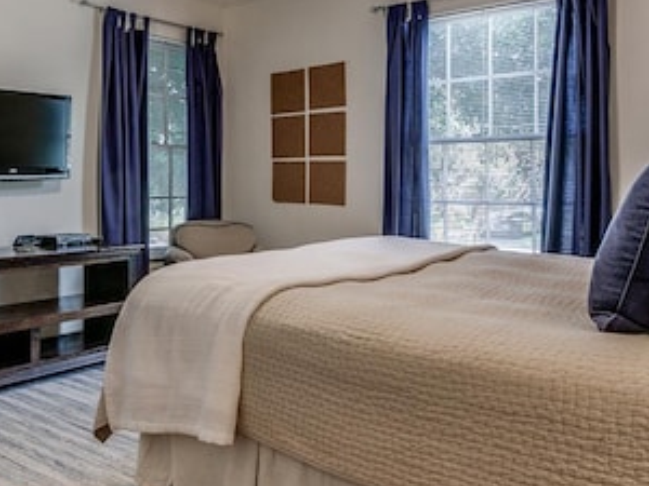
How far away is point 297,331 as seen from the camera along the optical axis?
1765 mm

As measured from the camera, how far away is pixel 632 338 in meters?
1.57

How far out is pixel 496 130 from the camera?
13.8ft

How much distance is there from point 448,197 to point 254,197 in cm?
164

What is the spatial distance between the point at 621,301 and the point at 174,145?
3948 millimetres

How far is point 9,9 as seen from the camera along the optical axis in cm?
371

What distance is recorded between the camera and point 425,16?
426cm

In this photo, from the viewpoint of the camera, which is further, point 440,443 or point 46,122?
point 46,122

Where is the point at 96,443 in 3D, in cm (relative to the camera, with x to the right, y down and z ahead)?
(-98, 84, 269)

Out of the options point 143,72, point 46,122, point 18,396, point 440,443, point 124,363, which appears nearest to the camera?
point 440,443

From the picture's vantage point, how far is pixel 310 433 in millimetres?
1727

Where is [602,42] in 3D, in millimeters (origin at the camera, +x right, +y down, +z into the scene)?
(1522, -1140, 3703)

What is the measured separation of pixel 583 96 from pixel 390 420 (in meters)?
2.82

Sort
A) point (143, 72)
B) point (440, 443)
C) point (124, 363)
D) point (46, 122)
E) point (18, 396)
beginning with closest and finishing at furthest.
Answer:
point (440, 443) → point (124, 363) → point (18, 396) → point (46, 122) → point (143, 72)

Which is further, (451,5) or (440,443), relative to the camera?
(451,5)

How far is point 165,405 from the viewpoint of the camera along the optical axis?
1945 mm

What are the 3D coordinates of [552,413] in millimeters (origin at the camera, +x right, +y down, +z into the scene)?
(443, 333, 1400)

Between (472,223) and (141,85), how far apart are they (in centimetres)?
252

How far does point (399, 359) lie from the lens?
5.24 feet

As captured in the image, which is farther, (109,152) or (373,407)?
(109,152)

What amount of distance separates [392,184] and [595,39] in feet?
4.82

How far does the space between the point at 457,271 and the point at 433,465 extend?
44.5 inches

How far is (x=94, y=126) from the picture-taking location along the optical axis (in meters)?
4.30
